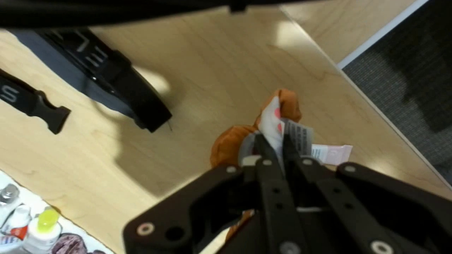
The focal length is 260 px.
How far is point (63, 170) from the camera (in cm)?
32.7
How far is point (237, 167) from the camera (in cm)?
12.5
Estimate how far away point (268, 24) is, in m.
0.22
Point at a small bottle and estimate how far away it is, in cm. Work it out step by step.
Pixel: (44, 227)
Endpoints: (29, 223), (56, 241)
Span in the image = √((56 − 29)² + (241 − 223)²) = 32 px
Real span ≈ 4.2 cm
Distance = focal length × real span ÷ span in the image = 260 × 4.2 ÷ 32 = 34.1 cm
